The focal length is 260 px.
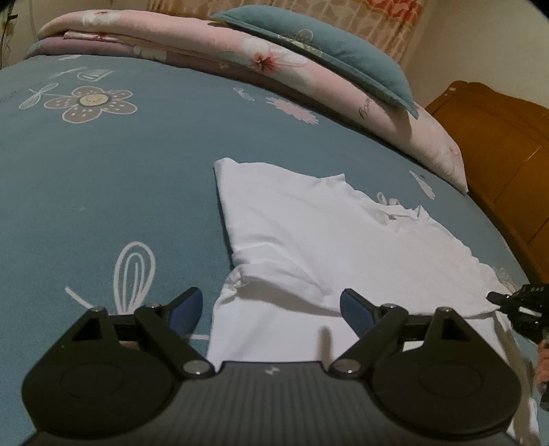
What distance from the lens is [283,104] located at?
0.606m

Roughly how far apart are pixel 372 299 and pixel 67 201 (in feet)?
0.891

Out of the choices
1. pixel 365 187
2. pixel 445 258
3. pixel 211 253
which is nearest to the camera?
pixel 211 253

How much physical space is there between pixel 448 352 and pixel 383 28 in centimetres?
253.3

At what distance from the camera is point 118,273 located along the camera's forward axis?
0.138 meters

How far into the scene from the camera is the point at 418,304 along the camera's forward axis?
0.226 meters

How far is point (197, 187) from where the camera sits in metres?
0.233

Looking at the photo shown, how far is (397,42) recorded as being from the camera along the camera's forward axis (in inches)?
61.47

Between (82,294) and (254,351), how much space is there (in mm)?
109

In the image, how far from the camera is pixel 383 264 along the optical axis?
0.253 metres

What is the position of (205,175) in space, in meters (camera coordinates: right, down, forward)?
(-0.067, -0.057, 0.250)

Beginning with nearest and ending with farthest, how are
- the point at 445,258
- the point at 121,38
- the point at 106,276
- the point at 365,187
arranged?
the point at 106,276 < the point at 445,258 < the point at 365,187 < the point at 121,38

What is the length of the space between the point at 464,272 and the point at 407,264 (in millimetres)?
157

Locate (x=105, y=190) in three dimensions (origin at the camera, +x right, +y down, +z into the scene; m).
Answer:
(-0.141, -0.035, 0.183)

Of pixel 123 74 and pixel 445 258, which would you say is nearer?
pixel 445 258

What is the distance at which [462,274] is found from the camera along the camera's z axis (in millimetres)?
313

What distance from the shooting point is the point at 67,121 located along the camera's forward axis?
0.233 meters

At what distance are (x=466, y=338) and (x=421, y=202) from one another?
47.6 centimetres

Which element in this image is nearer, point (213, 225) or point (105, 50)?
point (213, 225)

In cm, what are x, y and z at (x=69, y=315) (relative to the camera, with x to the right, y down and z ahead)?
(-11.5, 4.7, 10.5)

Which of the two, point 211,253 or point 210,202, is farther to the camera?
point 210,202

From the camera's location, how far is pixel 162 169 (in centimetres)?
23.2

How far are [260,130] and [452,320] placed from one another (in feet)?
1.300
